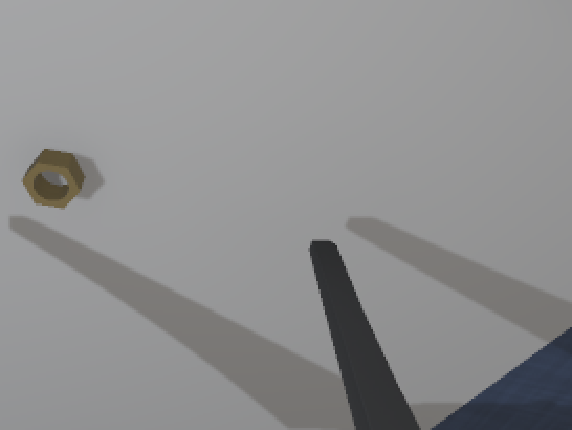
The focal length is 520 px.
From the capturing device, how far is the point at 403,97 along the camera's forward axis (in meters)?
0.126

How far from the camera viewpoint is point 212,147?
12.8cm

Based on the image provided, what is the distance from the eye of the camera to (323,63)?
11.8cm

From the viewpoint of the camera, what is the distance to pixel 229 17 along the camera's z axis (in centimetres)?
10.8

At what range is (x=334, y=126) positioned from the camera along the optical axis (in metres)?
0.128

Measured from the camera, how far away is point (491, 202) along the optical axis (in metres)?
0.149

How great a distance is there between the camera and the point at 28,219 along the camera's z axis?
0.134 m

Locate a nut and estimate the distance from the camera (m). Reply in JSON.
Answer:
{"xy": [49, 189], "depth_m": 0.125}
